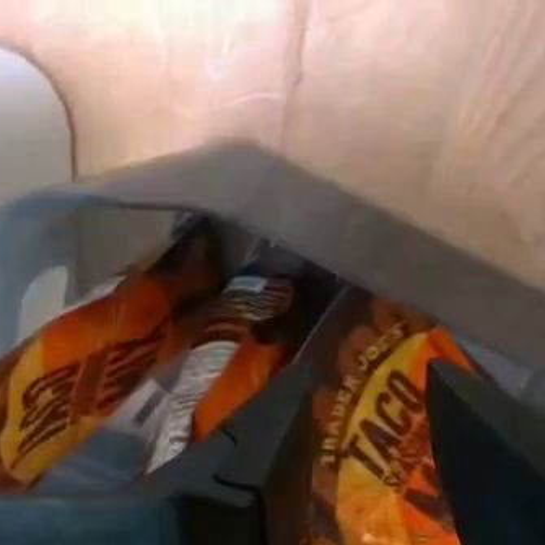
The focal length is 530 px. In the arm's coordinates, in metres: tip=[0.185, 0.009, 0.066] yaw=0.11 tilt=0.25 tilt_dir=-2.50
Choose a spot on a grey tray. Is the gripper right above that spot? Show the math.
Grey tray: pixel (329, 230)
Spot straight below the gripper: (397, 249)
Error right in the image ≈ -0.016 m
Error up in the image ≈ 0.019 m
Image right, in the arm's axes = (cos(yaw), sin(yaw)) = (cos(0.11), sin(0.11)) = (0.994, 0.110)
Image up, in the arm's axes = (-sin(yaw), cos(yaw)) = (-0.110, 0.994)
Move = error right × image right + error up × image up = -0.016 × (0.994, 0.110) + 0.019 × (-0.110, 0.994) = (-0.018, 0.017) m
New position = tip + move = (0.185, 0.009) + (-0.018, 0.017) = (0.167, 0.026) m
Length of the move = √((-0.018)² + 0.017²) = 0.025 m
Lined up (within 0.02 m)? 0.025 ≥ 0.02, so no
